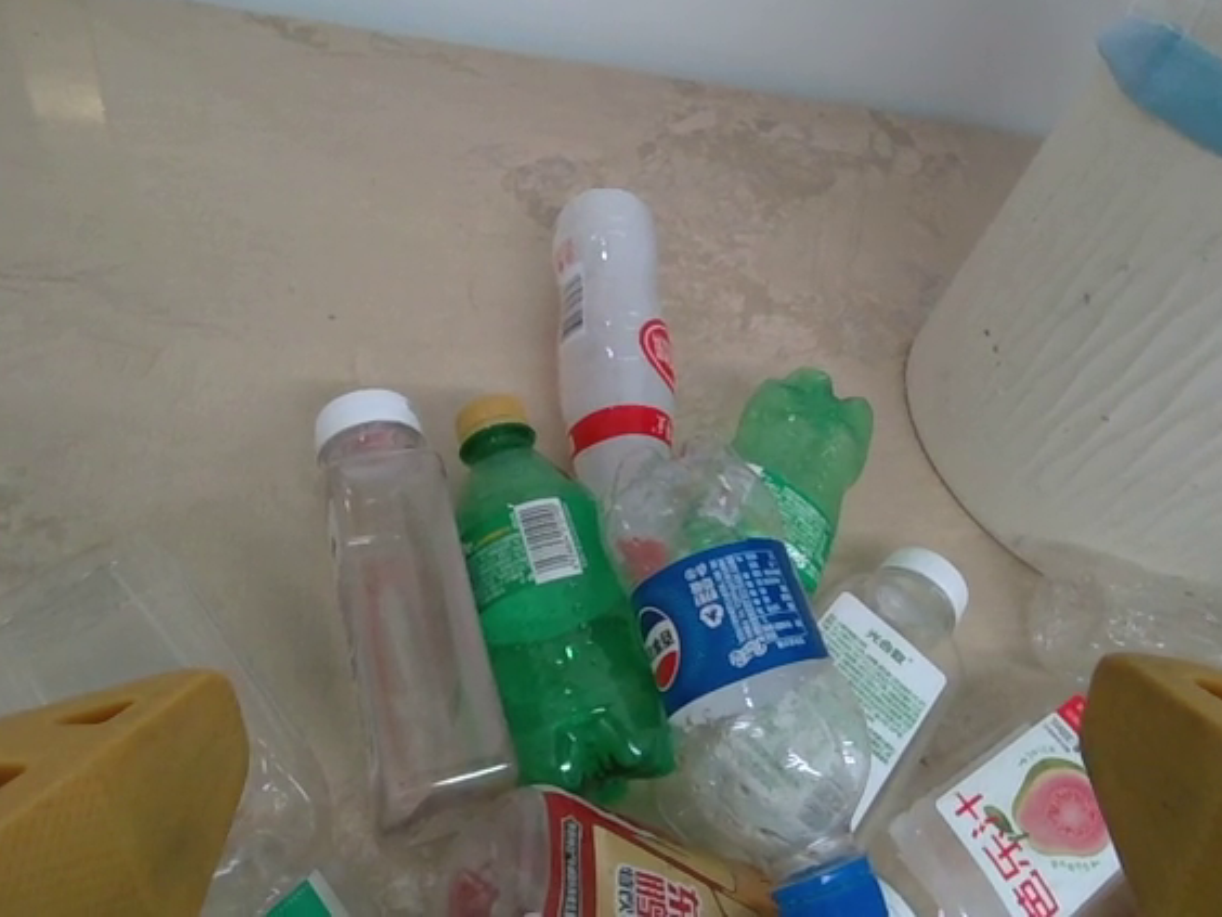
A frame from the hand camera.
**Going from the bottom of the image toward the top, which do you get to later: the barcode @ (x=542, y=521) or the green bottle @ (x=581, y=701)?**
the barcode

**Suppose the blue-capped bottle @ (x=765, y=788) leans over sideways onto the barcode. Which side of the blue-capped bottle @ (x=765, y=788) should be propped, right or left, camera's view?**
left

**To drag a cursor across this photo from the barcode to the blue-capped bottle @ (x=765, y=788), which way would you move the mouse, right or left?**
right

